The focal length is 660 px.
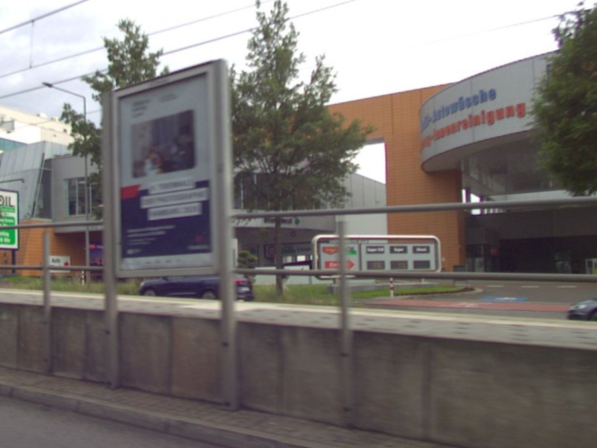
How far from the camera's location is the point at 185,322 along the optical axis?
5.99m

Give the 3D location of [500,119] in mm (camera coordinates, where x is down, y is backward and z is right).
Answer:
(-7035, -50360, 13615)

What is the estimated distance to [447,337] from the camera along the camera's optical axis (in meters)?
4.86

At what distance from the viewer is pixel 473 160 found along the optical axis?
6051 centimetres

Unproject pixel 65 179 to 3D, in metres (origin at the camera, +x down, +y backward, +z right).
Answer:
(-4.00, -57.13, -20.84)

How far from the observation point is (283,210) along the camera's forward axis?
5.51 metres

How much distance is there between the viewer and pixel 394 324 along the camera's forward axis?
19.5 feet

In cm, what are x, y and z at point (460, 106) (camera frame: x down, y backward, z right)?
(-846, -5338, 1166)

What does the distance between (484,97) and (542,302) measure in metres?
23.4

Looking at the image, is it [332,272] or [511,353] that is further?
[332,272]

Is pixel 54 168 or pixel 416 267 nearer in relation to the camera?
pixel 416 267

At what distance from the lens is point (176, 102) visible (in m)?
6.17

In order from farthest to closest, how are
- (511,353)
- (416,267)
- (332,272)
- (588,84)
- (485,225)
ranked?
(485,225)
(588,84)
(332,272)
(416,267)
(511,353)

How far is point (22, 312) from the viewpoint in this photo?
7192 mm

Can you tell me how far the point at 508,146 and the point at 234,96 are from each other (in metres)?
51.8

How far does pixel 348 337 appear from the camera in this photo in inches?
202

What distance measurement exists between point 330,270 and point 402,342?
733 millimetres

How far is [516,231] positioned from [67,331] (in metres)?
73.8

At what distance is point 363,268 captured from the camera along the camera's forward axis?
201 inches

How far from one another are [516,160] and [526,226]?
51.8ft

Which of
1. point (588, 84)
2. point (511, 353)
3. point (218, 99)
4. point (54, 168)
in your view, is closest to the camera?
point (511, 353)

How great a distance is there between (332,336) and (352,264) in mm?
567

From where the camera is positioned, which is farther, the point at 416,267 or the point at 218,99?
the point at 218,99
